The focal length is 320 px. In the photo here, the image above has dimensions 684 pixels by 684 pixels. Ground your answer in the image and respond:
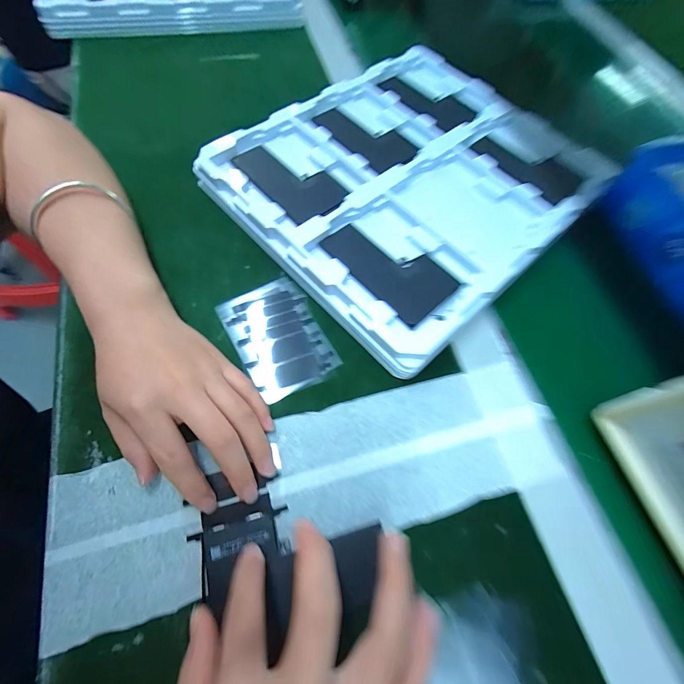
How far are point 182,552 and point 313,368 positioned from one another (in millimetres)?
143

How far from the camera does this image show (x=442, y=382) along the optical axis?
0.256 metres

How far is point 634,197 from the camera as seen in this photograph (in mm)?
317

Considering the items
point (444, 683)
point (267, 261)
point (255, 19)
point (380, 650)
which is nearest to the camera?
point (380, 650)

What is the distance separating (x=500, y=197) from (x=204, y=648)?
0.396 meters

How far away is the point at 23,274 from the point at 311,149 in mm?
977

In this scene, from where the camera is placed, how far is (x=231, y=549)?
0.197 metres

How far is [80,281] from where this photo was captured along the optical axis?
215 mm

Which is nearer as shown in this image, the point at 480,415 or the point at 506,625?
the point at 506,625

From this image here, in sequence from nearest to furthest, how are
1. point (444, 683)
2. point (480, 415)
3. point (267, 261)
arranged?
point (444, 683)
point (480, 415)
point (267, 261)

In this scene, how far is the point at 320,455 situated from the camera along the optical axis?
8.97 inches

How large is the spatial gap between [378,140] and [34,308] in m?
1.152

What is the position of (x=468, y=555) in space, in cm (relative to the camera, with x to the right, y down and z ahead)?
(8.2, 13.8, 20.8)

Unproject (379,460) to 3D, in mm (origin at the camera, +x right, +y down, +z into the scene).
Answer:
(27, 84, 228)

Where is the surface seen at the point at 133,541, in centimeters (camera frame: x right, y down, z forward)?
(-12.8, 12.3, 19.8)

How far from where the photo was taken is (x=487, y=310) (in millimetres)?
278

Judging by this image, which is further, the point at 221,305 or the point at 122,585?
the point at 221,305

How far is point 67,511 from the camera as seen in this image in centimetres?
20.2

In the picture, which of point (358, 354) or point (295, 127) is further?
point (295, 127)

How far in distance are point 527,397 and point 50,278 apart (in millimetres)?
1148

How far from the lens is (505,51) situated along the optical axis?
2.886 feet

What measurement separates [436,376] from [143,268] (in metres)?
0.237

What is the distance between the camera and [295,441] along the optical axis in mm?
230
